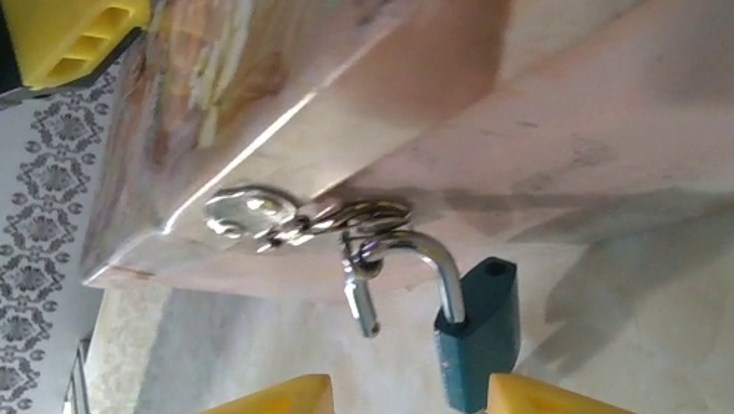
Operator: distance gripper fingertips→the padlock at x=477, y=346? (Unit: cm)
Robot: 2.6 cm
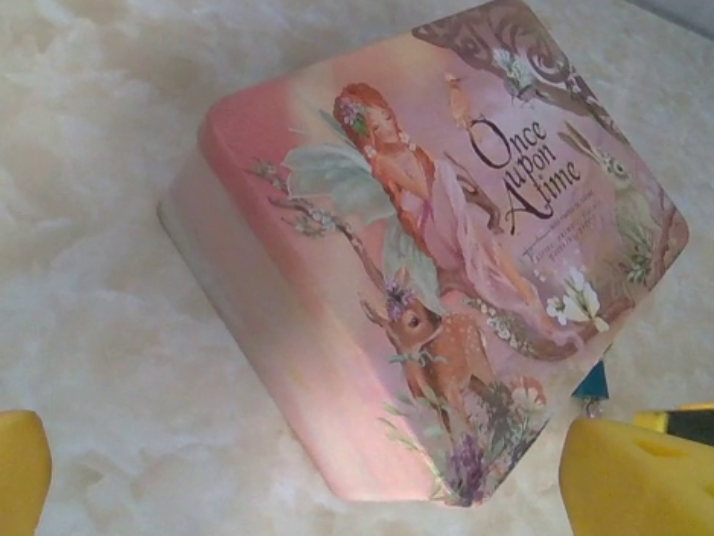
Operator: distance gripper fingertips→the pink illustrated box at x=423, y=230? (Unit: cm)
Robot: 16.7 cm
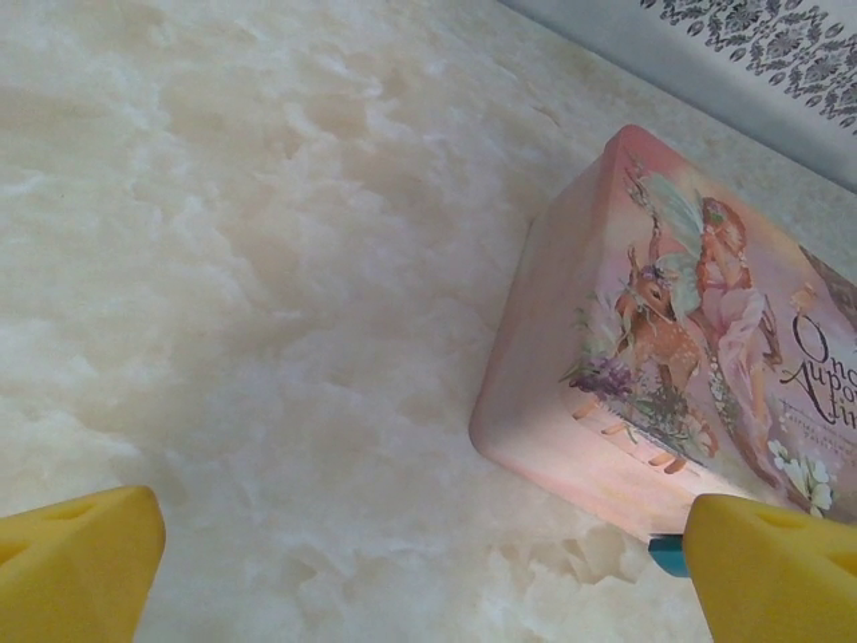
Operator: distance gripper fingertips→the pink tin at x=674, y=362? (Unit: cm)
Robot: 15.9 cm
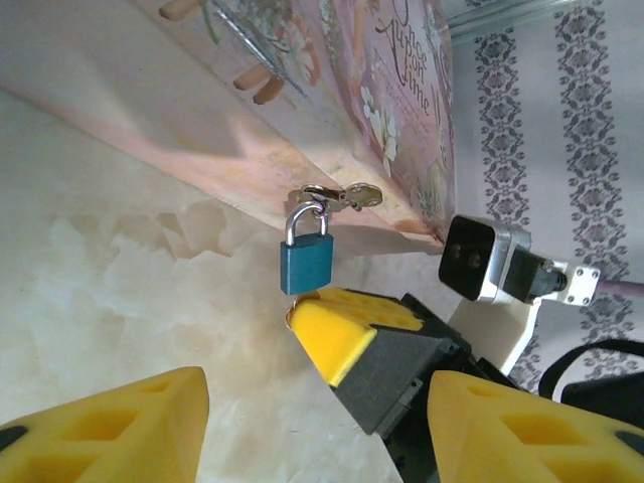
Operator: distance gripper fingertips→the padlock at x=307, y=254? (Unit: cm)
Robot: 8.6 cm
